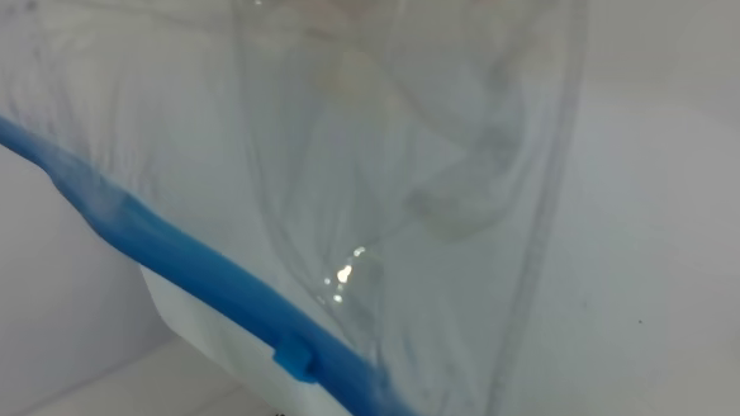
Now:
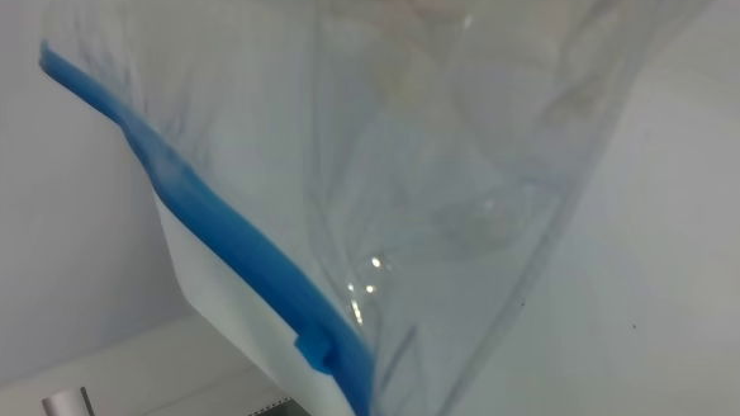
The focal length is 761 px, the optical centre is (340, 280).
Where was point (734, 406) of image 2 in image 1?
[685, 382]
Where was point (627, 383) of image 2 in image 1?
[584, 369]
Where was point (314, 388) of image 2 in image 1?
[303, 399]
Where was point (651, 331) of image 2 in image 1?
[599, 316]
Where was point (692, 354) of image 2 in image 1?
[639, 335]
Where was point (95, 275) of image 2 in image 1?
[75, 310]
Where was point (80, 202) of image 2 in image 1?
[51, 239]
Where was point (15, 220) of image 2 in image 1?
out of view
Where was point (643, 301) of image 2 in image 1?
[587, 287]
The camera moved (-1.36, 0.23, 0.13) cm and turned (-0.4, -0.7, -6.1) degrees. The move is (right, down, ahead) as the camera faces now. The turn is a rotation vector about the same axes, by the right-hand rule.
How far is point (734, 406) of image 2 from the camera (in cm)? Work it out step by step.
In image 1: (685, 382)
Lens distortion: small
With the camera's turn undone = (685, 382) rotated by (0.4, 0.7, 6.1) degrees = (683, 414)
Parallax in x = 683 - 734 = -51 px
Pixels from centre = 683 - 340 = 343 px
Depth = (focal length · move right - pixels from centre · move ahead) / parallax = (761 · (-1.36) - 343 · 0.13) / (-51) = (-1034.96 - 44.59) / (-51) = -1079.55 / (-51) = 21.2 cm
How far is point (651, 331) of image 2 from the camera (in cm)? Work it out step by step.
In image 1: (599, 316)
Lens distortion: small
With the camera's turn undone = (599, 316) rotated by (0.4, 0.7, 6.1) degrees = (604, 339)
Parallax in x = 604 - 651 = -47 px
Pixels from centre = 604 - 340 = 264 px
Depth = (focal length · move right - pixels from centre · move ahead) / parallax = (761 · (-1.36) - 264 · 0.13) / (-47) = (-1034.96 - 34.32) / (-47) = -1069.28 / (-47) = 22.8 cm
